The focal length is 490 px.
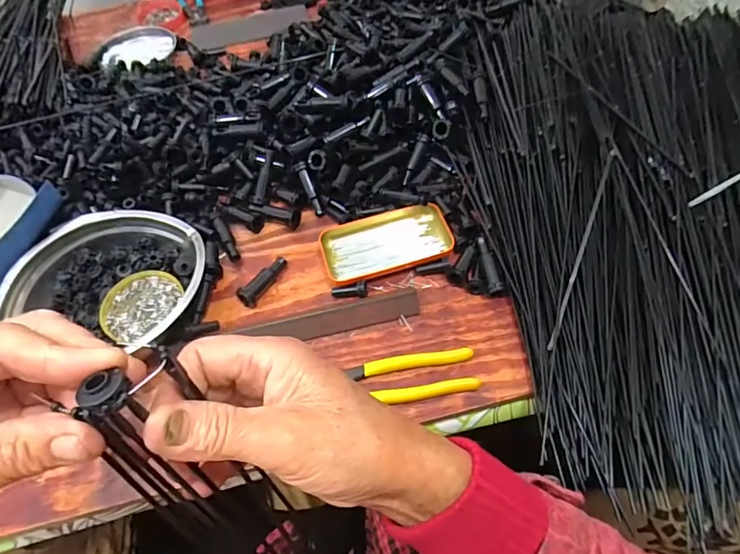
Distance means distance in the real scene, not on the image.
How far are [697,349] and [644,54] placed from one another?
14.53 inches

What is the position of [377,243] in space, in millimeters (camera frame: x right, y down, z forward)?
(9, -39, 577)

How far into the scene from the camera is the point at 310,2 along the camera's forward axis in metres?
0.890

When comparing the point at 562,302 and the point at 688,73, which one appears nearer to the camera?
the point at 562,302

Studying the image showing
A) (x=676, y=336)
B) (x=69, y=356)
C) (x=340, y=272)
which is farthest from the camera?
(x=340, y=272)

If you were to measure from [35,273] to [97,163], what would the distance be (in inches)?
6.07

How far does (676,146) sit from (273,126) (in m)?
0.488

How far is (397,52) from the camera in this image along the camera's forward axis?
0.681 meters

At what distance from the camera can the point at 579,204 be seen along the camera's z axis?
52.2 centimetres

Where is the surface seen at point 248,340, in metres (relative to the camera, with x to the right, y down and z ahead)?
(-0.058, 0.031, 0.236)

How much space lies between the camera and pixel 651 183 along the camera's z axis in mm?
522

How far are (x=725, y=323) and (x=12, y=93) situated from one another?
3.030 ft

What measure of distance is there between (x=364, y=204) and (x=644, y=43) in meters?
0.398

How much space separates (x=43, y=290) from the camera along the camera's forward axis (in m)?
0.544

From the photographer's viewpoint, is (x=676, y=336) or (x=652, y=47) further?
(x=652, y=47)

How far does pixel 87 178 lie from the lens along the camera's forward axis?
1.955ft

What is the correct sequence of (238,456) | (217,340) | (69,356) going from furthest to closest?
(217,340)
(238,456)
(69,356)

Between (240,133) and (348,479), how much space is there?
52.0cm

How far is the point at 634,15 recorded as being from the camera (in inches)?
24.93

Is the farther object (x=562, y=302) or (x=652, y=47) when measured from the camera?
(x=652, y=47)

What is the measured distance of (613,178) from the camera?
1.684 ft

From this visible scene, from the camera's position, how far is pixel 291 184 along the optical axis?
625 mm

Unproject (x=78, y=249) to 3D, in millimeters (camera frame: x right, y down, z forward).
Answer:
(-327, -31, 553)
